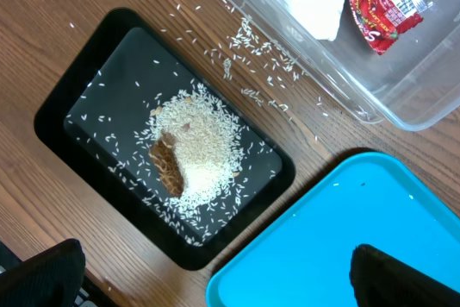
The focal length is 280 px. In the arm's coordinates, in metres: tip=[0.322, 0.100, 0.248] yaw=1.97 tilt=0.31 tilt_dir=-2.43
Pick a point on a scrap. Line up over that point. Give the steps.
Scrap: at (168, 164)
Spot straight below the gripper: (238, 151)
Gap right in the image ≈ -0.082 m
Gap up in the image ≈ -0.015 m
Image right, in the arm's axes = (cos(yaw), sin(yaw)) = (cos(1.97), sin(1.97)) = (-0.389, 0.921)
Image up, in the arm's axes = (-sin(yaw), cos(yaw)) = (-0.921, -0.389)
Move = gap right × image right + gap up × image up = -0.082 × (-0.389, 0.921) + (-0.015) × (-0.921, -0.389) = (0.046, -0.070) m
Goal = tip + move = (0.322, 0.100) + (0.046, -0.070) = (0.368, 0.030) m
Distance to move = √(0.046² + (-0.070)²) = 0.084 m
Lined up before the move (within 0.02 m)? 0.084 ≥ 0.02, so no
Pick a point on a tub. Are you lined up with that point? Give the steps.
Tub: at (425, 86)
Spot straight below the gripper: (238, 151)
Gap right in the image ≈ 0.181 m
Gap up in the image ≈ 0.074 m
Image right, in the arm's axes = (cos(yaw), sin(yaw)) = (cos(1.97), sin(1.97)) = (-0.389, 0.921)
Image up, in the arm's axes = (-sin(yaw), cos(yaw)) = (-0.921, -0.389)
Move = gap right × image right + gap up × image up = 0.181 × (-0.389, 0.921) + 0.074 × (-0.921, -0.389) = (-0.139, 0.138) m
Goal = tip + move = (0.322, 0.100) + (-0.139, 0.138) = (0.183, 0.238) m
Distance to move = √((-0.139)² + 0.138²) = 0.196 m
Lined up (within 0.02 m)? 0.196 ≥ 0.02, so no
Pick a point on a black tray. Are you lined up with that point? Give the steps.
Black tray: at (72, 113)
Spot straight below the gripper: (238, 151)
Gap right in the image ≈ -0.212 m
Gap up in the image ≈ 0.043 m
Image right, in the arm's axes = (cos(yaw), sin(yaw)) = (cos(1.97), sin(1.97)) = (-0.389, 0.921)
Image up, in the arm's axes = (-sin(yaw), cos(yaw)) = (-0.921, -0.389)
Move = gap right × image right + gap up × image up = -0.212 × (-0.389, 0.921) + 0.043 × (-0.921, -0.389) = (0.043, -0.212) m
Goal = tip + move = (0.322, 0.100) + (0.043, -0.212) = (0.365, -0.112) m
Distance to move = √(0.043² + (-0.212)²) = 0.216 m
Lined up (within 0.02 m)? 0.216 ≥ 0.02, so no
